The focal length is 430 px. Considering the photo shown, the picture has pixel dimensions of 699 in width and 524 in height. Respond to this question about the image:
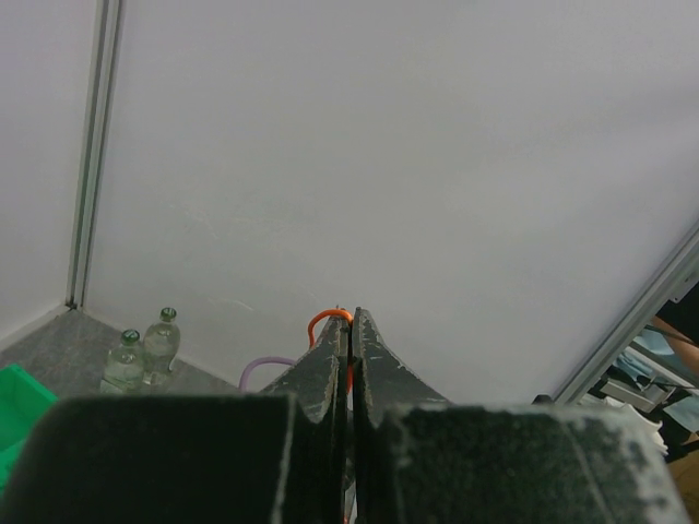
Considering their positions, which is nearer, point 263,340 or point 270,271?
point 270,271

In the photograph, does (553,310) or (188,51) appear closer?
(188,51)

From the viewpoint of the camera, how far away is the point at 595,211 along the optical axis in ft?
2.292

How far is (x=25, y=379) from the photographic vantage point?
0.667 m

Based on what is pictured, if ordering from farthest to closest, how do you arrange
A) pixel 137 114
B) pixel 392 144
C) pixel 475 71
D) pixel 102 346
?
pixel 102 346, pixel 137 114, pixel 392 144, pixel 475 71

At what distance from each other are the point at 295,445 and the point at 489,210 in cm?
73.5

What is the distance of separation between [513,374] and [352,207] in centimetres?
46.0

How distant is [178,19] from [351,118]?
1.077 feet

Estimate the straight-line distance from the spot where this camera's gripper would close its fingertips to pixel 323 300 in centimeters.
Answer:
71.4

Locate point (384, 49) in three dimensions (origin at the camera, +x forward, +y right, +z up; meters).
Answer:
(0.662, 0.045, 0.332)

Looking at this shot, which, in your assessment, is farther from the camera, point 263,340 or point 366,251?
point 263,340

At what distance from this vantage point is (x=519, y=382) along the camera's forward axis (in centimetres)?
85.2

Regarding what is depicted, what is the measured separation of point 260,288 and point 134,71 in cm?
45.5

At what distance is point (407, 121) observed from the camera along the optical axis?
27.44 inches

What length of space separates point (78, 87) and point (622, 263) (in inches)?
38.74

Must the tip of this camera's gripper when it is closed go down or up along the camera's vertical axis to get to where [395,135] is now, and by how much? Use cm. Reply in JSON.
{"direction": "up", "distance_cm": 23.0}

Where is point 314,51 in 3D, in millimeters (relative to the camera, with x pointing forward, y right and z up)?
(682, -68, 338)

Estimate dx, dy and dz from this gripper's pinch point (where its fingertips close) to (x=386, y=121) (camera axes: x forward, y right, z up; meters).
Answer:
(0.554, 0.051, 0.252)

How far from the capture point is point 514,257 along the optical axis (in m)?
0.753

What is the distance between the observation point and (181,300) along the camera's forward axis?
92.2cm

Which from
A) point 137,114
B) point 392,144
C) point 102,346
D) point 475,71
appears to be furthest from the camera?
point 102,346

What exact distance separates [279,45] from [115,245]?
0.539 meters

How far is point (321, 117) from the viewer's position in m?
0.720

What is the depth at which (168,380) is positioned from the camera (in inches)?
34.07

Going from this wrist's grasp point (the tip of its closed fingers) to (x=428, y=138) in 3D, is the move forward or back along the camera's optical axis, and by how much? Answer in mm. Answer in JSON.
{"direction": "forward", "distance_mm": 552}

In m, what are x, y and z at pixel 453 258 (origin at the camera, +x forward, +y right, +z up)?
(0.774, 0.176, 0.009)

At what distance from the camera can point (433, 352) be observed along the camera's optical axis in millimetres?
859
